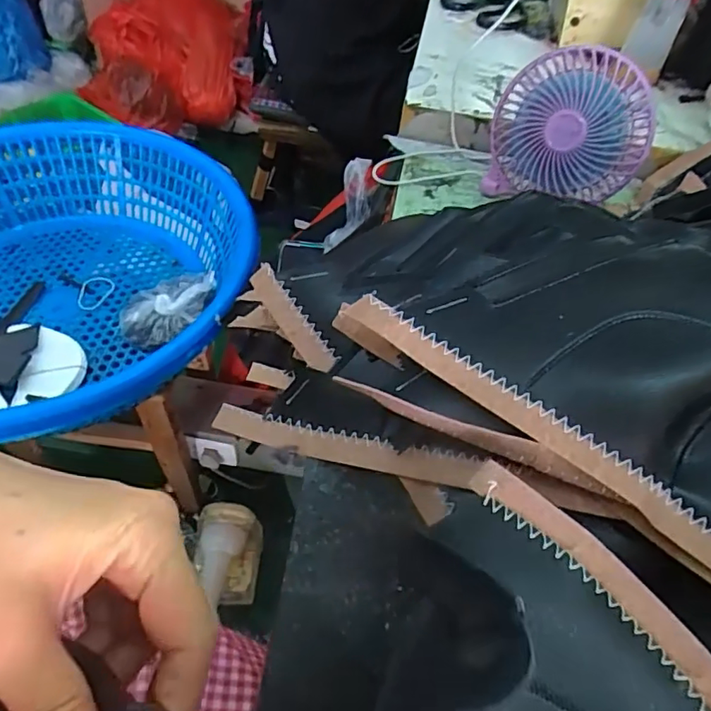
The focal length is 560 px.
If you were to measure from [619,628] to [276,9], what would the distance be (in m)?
1.084

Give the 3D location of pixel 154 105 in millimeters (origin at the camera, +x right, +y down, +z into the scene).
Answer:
(-655, -813, 1817)

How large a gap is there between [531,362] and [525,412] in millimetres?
26

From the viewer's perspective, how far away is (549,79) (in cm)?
48.7

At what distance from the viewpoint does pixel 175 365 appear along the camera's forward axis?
617 mm

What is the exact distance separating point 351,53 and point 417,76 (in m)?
0.458

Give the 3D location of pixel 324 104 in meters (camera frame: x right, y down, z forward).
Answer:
(-0.058, -0.476, 1.061)

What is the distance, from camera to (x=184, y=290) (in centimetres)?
74.5

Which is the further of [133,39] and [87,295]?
[133,39]

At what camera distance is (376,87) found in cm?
100.4

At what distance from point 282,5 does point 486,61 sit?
495 millimetres

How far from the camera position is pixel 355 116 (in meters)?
1.057

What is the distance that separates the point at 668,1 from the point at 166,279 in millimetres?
698

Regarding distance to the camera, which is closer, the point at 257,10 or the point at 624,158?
the point at 624,158

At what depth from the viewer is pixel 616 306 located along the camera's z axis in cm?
27.2

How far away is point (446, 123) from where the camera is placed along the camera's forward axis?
0.597 m

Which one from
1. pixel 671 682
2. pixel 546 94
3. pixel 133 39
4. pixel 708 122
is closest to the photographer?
pixel 671 682

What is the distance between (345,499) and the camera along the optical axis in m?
0.300

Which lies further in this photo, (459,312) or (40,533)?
(459,312)

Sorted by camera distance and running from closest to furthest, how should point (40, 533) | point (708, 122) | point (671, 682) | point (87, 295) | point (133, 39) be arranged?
point (40, 533), point (671, 682), point (708, 122), point (87, 295), point (133, 39)

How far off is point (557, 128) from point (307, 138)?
754 mm

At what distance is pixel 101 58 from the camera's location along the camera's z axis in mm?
1744

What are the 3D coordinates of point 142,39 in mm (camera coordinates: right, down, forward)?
(-641, -950, 1677)
